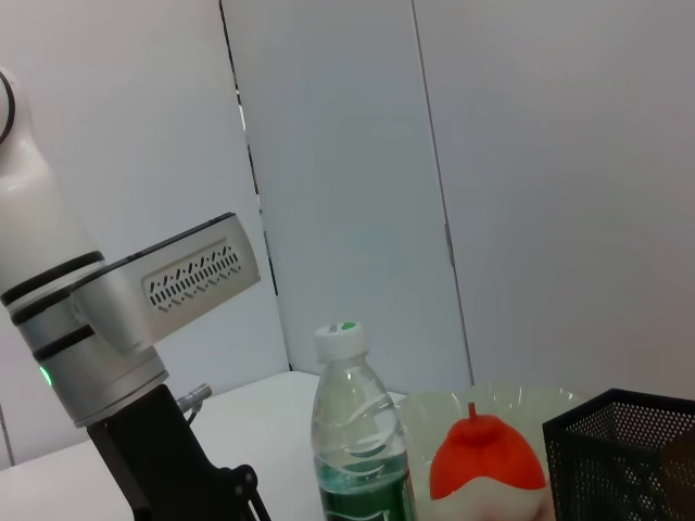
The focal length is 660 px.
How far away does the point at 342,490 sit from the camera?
399 millimetres

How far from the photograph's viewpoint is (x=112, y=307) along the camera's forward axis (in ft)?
1.145

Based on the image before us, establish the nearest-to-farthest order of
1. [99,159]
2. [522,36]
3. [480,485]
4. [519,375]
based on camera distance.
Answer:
[480,485], [522,36], [519,375], [99,159]

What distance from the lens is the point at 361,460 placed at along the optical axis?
39.8 centimetres

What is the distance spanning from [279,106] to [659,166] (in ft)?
1.778

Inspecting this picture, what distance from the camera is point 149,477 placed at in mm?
385

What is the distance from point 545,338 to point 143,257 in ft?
1.348

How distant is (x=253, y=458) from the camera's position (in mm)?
706

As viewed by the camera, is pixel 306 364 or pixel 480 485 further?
pixel 306 364

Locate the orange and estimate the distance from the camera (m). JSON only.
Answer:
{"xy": [485, 457], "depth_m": 0.486}

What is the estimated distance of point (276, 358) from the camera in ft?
3.392

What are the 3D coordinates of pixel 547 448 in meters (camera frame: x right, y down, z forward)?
(0.110, 0.107, 0.379)

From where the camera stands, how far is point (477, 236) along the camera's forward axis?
0.672 metres

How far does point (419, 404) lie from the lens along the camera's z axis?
0.632 metres

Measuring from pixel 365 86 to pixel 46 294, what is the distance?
483 millimetres

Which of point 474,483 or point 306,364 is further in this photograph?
point 306,364

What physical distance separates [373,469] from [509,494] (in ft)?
0.336

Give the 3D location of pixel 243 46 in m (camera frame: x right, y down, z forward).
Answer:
(-0.159, -0.311, 0.950)
